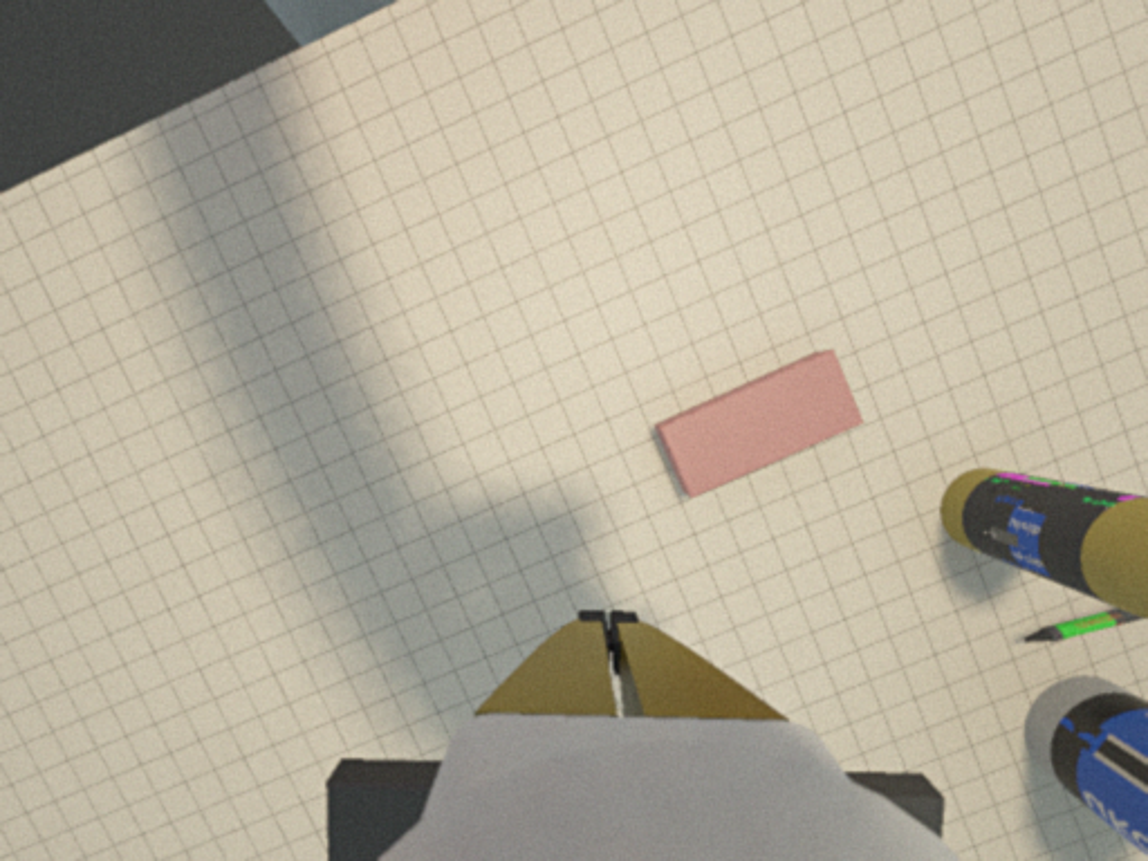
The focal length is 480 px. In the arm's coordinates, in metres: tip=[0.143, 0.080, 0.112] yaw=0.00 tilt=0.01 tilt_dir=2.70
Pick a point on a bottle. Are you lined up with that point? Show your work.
Bottle: at (1054, 532)
Going straight down, the gripper lands at: (595, 520)
Offset right in the image ≈ 0.182 m
Offset up in the image ≈ 0.016 m, ignoring height (the point only appears below the landing spot because of the viewpoint)
Image right, in the arm's axes = (cos(yaw), sin(yaw)) = (cos(0.00), sin(0.00)) = (1.000, 0.000)
Image up, in the arm's axes = (-sin(yaw), cos(yaw)) = (0.000, 1.000)
Move = offset right × image right + offset up × image up = 0.182 × (1.000, 0.000) + 0.016 × (0.000, 1.000) = (0.182, 0.016) m
Goal = tip + move = (0.143, 0.080) + (0.182, 0.016) = (0.325, 0.096) m
Length of the move = √(0.182² + 0.016²) = 0.183 m
Lined up (within 0.02 m)? 0.183 ≥ 0.02, so no
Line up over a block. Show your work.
Block: at (758, 422)
Going straight down, the gripper lands at: (595, 520)
Offset right in the image ≈ 0.077 m
Offset up in the image ≈ 0.056 m
Image right, in the arm's axes = (cos(yaw), sin(yaw)) = (cos(0.00), sin(0.00)) = (1.000, 0.000)
Image up, in the arm's axes = (-sin(yaw), cos(yaw)) = (0.000, 1.000)
Move = offset right × image right + offset up × image up = 0.077 × (1.000, 0.000) + 0.056 × (0.000, 1.000) = (0.077, 0.056) m
Goal = tip + move = (0.143, 0.080) + (0.077, 0.056) = (0.220, 0.136) m
Length of the move = √(0.077² + 0.056²) = 0.095 m
Lined up before the move (within 0.02 m)? 0.095 ≥ 0.02, so no
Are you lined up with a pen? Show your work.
Pen: at (1081, 626)
Going straight down, the gripper lands at: (595, 520)
Offset right in the image ≈ 0.255 m
Offset up in the image ≈ -0.049 m
Image right, in the arm's axes = (cos(yaw), sin(yaw)) = (cos(0.00), sin(0.00)) = (1.000, 0.000)
Image up, in the arm's axes = (-sin(yaw), cos(yaw)) = (0.000, 1.000)
Move = offset right × image right + offset up × image up = 0.255 × (1.000, 0.000) + (-0.049) × (0.000, 1.000) = (0.255, -0.049) m
Goal = tip + move = (0.143, 0.080) + (0.255, -0.049) = (0.398, 0.031) m
Length of the move = √(0.255² + (-0.049)²) = 0.260 m
Lined up (within 0.02 m)? 0.260 ≥ 0.02, so no
